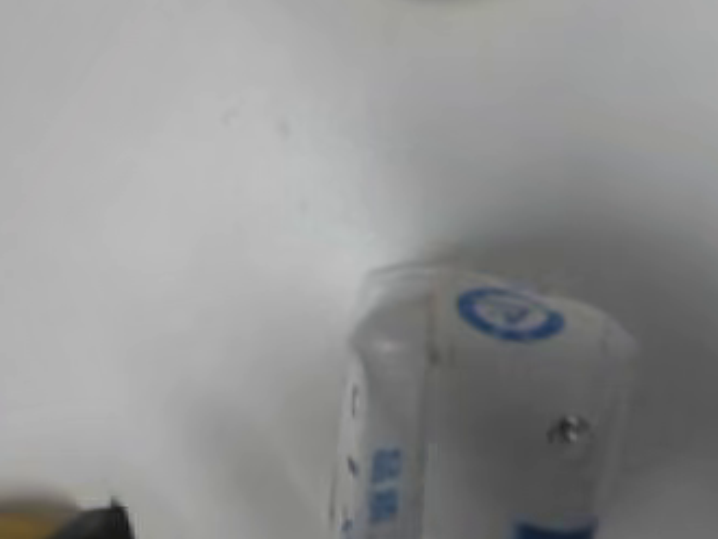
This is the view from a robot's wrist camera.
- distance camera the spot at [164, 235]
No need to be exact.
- Depth: 249 mm.
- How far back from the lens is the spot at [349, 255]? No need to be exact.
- I'd estimate 246 mm.
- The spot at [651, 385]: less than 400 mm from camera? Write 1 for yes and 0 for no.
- 1
